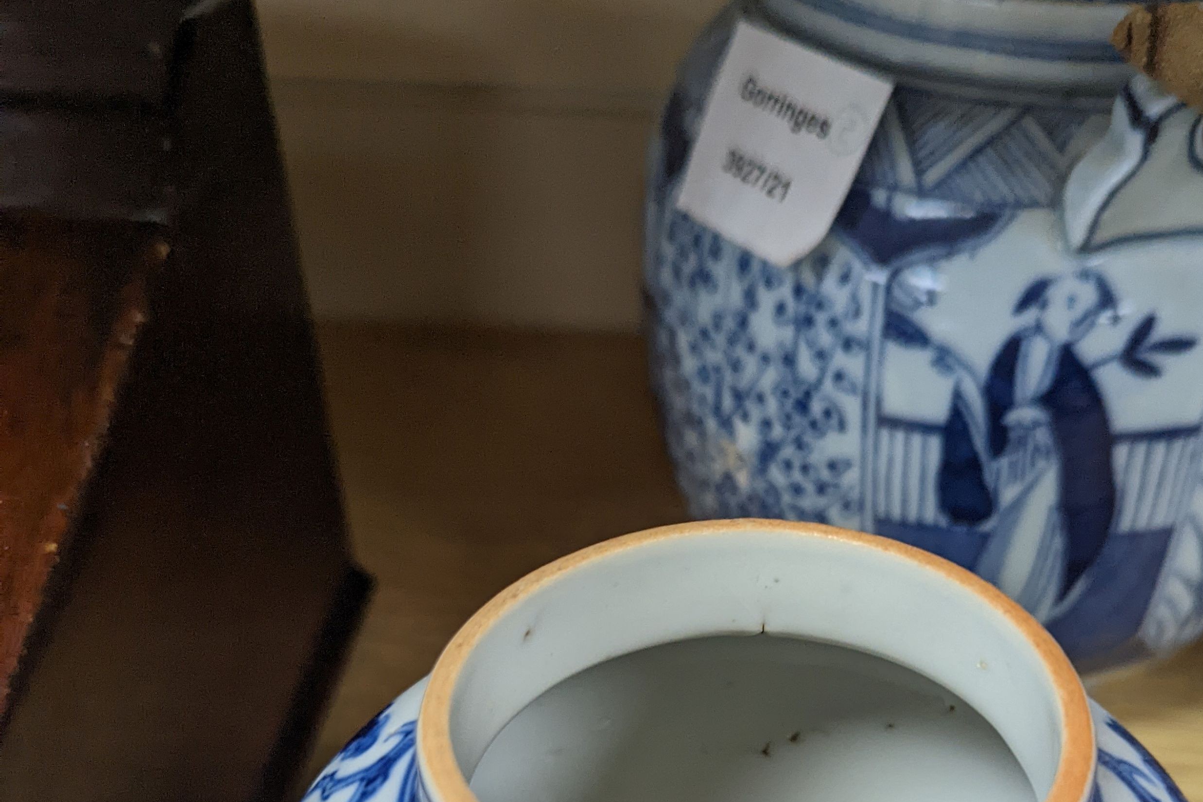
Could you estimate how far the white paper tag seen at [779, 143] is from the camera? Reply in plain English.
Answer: Depth: 16.5 inches.
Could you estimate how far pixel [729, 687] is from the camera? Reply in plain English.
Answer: Depth: 13.9 inches.
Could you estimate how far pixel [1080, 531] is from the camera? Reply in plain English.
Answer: Depth: 16.9 inches.
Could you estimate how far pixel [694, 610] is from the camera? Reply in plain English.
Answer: Depth: 13.0 inches.
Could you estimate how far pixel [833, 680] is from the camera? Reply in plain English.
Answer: Depth: 13.8 inches.
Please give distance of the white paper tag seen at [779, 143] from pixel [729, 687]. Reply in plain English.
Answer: It's about 4.5 inches.
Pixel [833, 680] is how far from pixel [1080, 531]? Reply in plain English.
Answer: My estimate is 3.7 inches.
